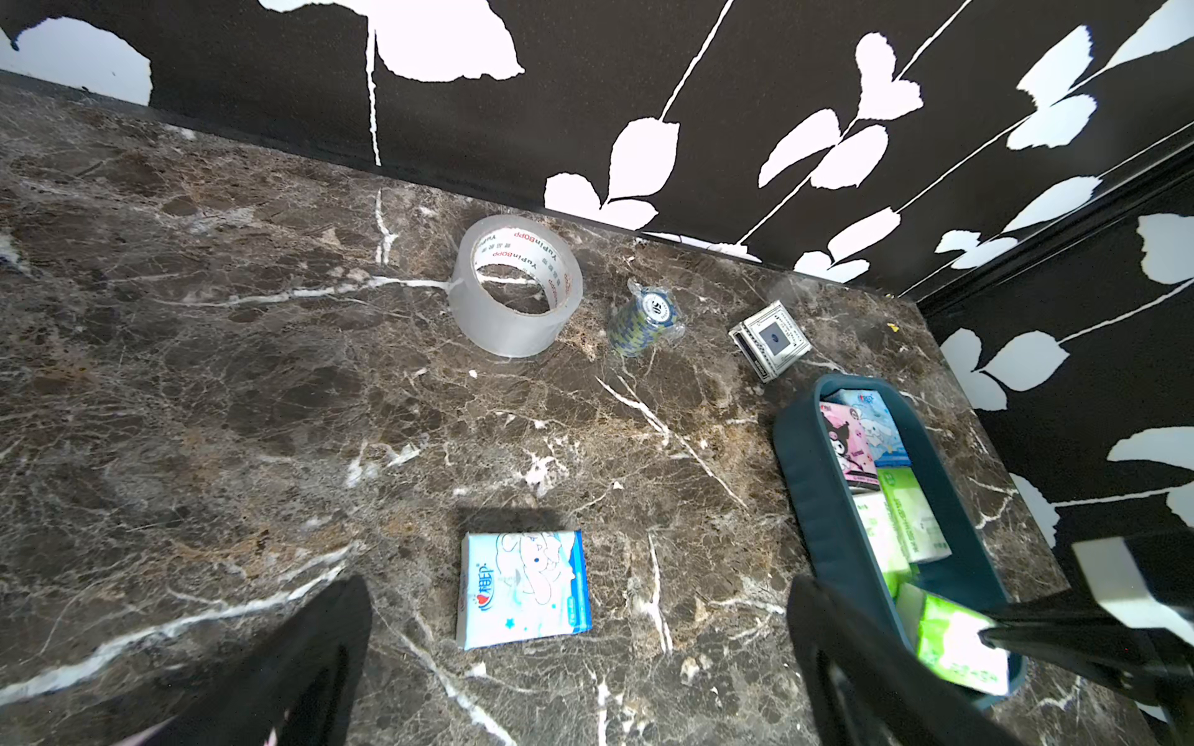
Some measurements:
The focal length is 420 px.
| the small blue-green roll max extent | 6.3 cm |
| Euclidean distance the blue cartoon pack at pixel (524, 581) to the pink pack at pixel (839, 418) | 31.0 cm |
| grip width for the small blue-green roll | 3.7 cm |
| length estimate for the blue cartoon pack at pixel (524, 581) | 7.4 cm |
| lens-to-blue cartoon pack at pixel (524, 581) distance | 23.9 cm |
